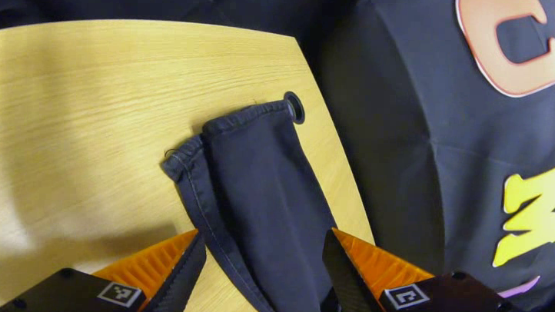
In the real scene, point 216,146 and point 183,122 are separated by 0.039 m, point to point.
In the depth comparison of point 443,269 and point 216,146, the closer one is point 216,146.
Point 443,269 and point 430,203 sit about 0.287 m from each other.
Between point 183,122 and point 244,18, the greater distance from the camera belongs to point 244,18.
